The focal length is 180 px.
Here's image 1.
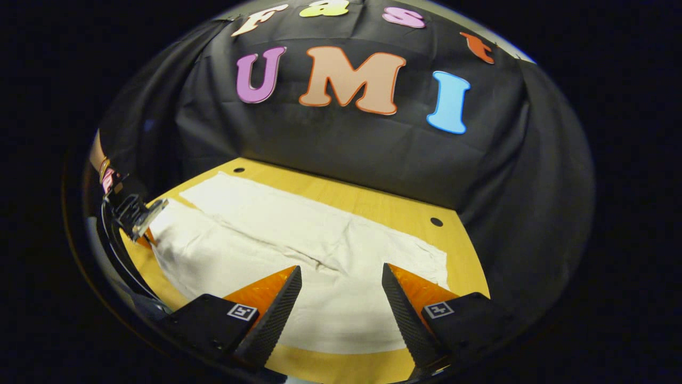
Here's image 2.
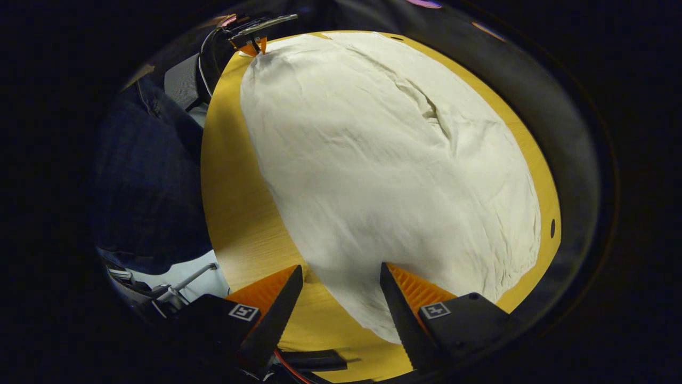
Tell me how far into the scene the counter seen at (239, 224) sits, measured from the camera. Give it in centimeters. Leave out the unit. 15.6
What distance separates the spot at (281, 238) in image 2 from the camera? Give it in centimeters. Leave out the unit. 15.0
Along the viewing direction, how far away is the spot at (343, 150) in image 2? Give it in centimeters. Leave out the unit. 16.2
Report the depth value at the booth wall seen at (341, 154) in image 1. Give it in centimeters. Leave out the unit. 60.8
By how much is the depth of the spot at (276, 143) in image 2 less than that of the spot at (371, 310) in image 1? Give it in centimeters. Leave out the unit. 6.0
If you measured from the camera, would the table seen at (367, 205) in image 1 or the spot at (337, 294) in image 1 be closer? spot at (337, 294) in image 1
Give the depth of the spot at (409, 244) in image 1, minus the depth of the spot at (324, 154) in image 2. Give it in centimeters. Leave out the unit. 24.0
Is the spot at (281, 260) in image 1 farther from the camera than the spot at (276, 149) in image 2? Yes.
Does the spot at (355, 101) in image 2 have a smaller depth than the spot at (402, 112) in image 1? Yes.
